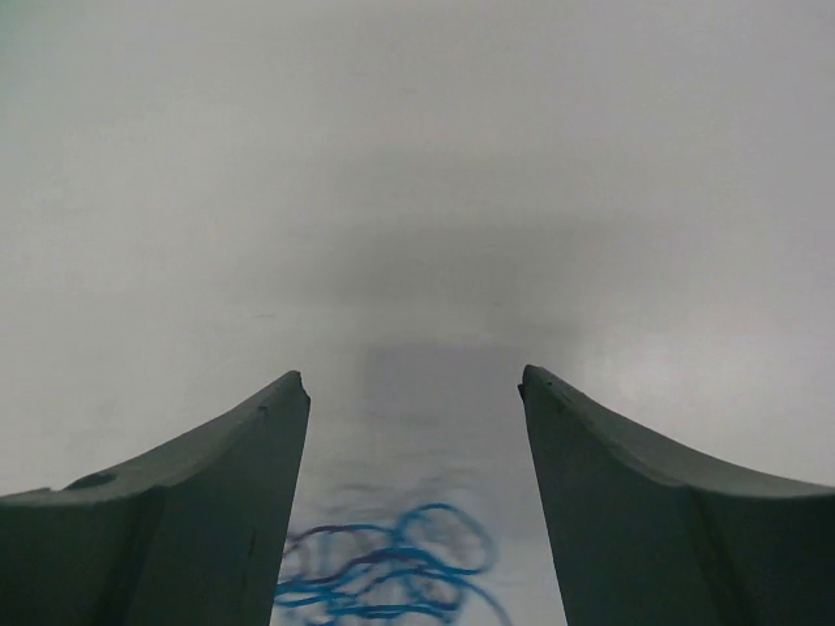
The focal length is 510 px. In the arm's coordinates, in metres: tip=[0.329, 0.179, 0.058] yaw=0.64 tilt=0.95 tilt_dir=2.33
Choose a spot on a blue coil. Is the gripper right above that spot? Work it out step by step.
Blue coil: at (352, 574)
Where the gripper would land: (437, 372)
Error right in the image: about -0.034 m
Error up in the image: about -0.079 m
Image right, in the arm's axes = (cos(yaw), sin(yaw)) = (cos(0.64), sin(0.64)) = (0.802, 0.597)
Image up, in the arm's axes = (-sin(yaw), cos(yaw)) = (-0.597, 0.802)
Move = error right * image right + error up * image up = -0.034 * (0.802, 0.597) + (-0.079) * (-0.597, 0.802) = (0.020, -0.084) m
Goal = tip + move = (0.329, 0.179) + (0.020, -0.084) = (0.349, 0.095) m
Distance to move = sqrt(0.020^2 + (-0.084)^2) = 0.086 m
Lined up (within 0.02 m)? 0.086 >= 0.02, so no
